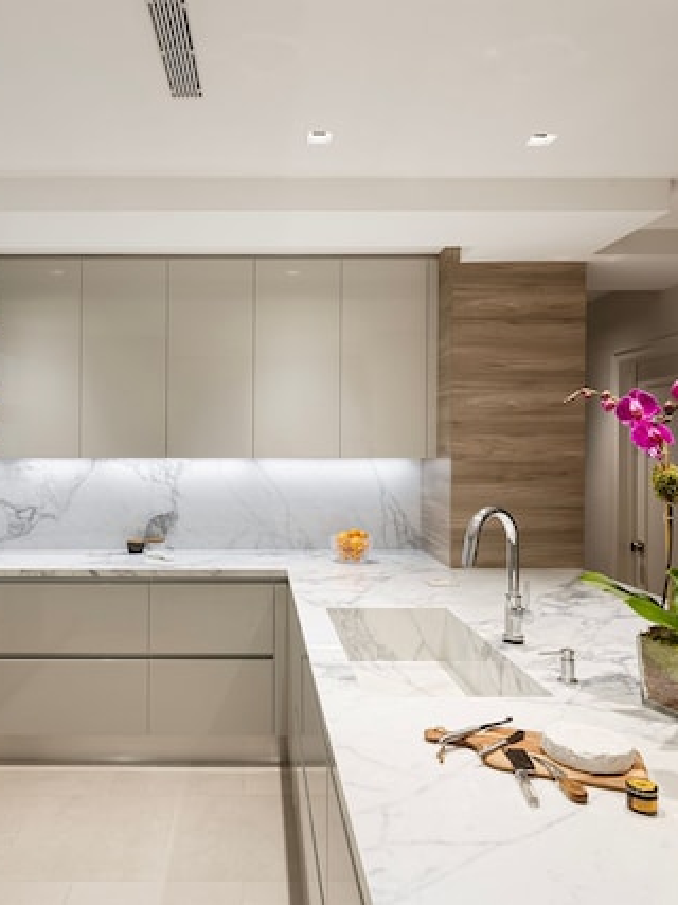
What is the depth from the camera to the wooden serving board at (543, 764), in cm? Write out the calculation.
Opposite edges: (422, 732), (648, 773)
Actual span across the line of sight ≈ 38.3 cm
Span in the image = √((648 − 422)² + (773 − 732)²) = 230 px
Focal length ≈ 760 px
Depth = focal length × actual span ÷ span in the image = 760 × 38.3 ÷ 230 = 126.6 cm
